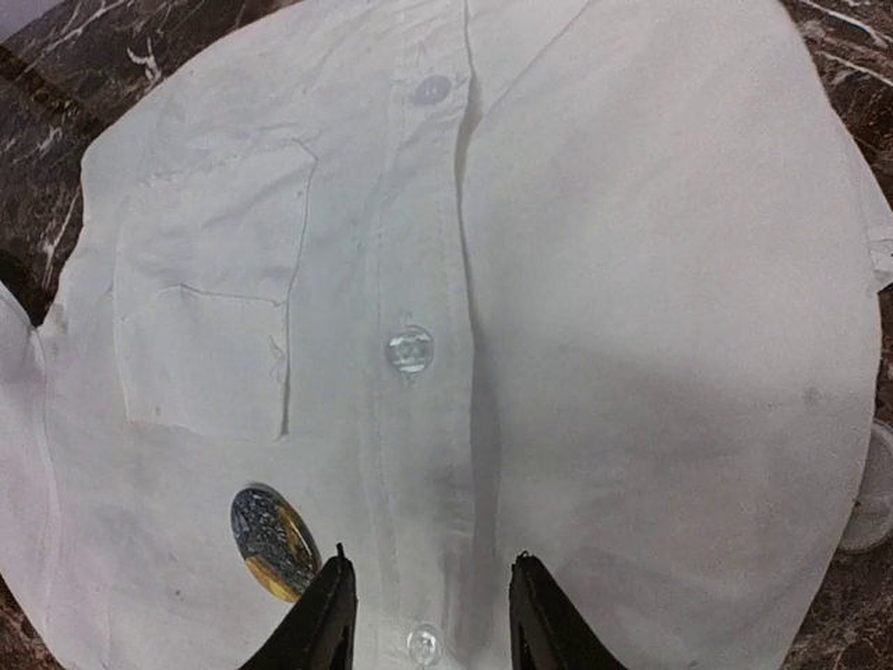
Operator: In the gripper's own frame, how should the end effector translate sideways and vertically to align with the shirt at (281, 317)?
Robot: 5.1 cm to the left, 2.7 cm up
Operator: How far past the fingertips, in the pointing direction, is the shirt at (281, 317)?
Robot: Around 7.8 cm
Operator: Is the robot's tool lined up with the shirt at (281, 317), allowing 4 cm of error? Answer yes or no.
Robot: No
